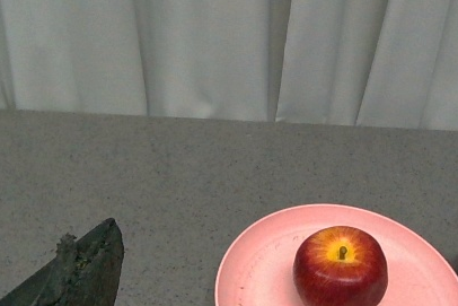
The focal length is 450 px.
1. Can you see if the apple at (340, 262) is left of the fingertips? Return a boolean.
false
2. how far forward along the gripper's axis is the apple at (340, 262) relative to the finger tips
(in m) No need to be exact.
~0.20 m
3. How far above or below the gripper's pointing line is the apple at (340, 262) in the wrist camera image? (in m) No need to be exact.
down: 0.20 m
